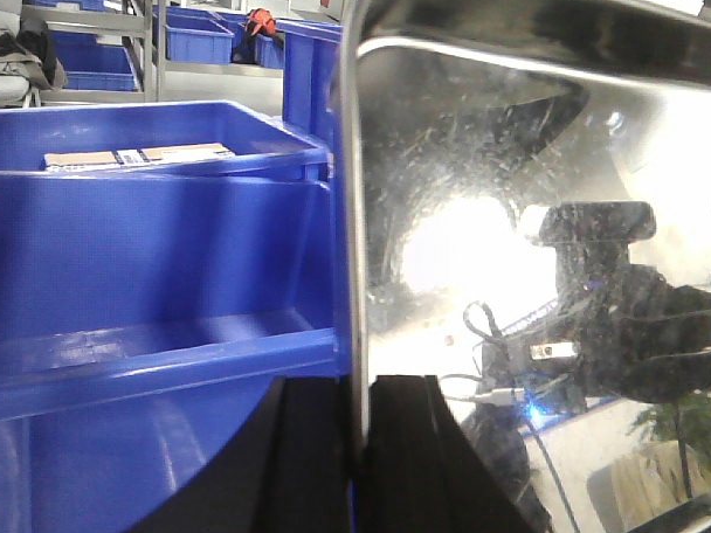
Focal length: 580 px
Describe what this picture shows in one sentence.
Blue plastic bins fill the left side, while a shiny metallic surface on the right reflects a dark device with cables, and dark gripper fingers rise from the bottom edge.
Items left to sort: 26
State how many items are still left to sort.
There are 26 items left to sort.
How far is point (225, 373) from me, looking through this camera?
340 mm
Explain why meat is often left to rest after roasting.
Resting lets the juices settle back through the meat, so less runs out when it is carved.
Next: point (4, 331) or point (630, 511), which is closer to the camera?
point (630, 511)
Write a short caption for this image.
A gripper holds up a shiny, reflective object in front of blue bins.
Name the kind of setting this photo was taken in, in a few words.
An indoor area with storage bins
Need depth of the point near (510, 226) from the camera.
188 mm
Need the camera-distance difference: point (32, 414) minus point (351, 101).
167 mm
